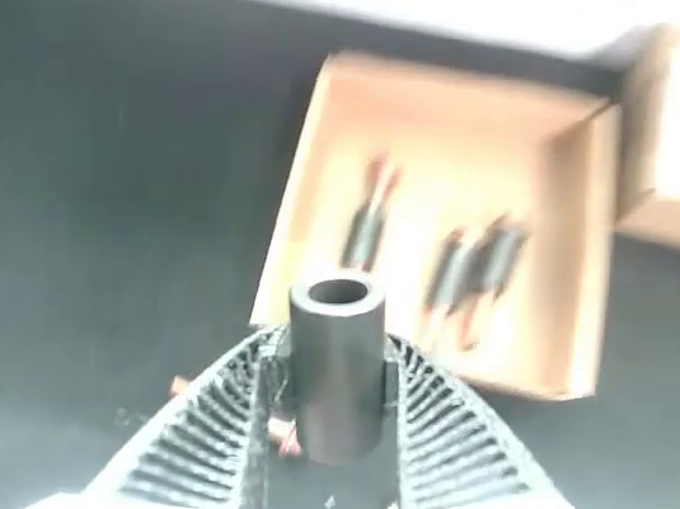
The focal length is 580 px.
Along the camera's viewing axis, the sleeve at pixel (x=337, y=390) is 117 mm out.
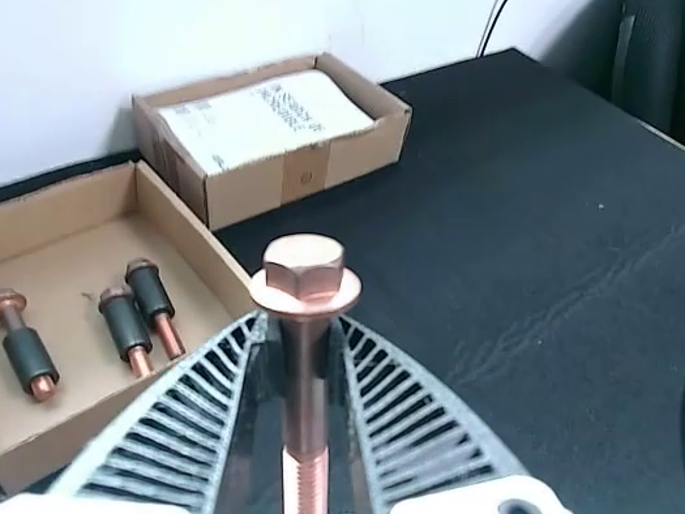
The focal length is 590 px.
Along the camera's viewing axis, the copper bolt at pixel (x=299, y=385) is 130 mm out.
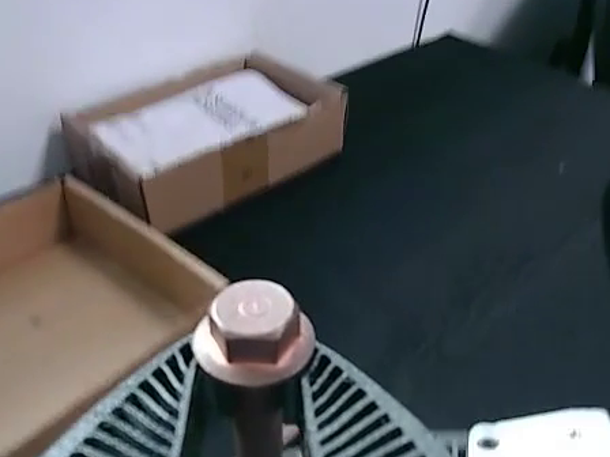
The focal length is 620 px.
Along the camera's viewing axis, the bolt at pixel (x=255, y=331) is 96 mm out.
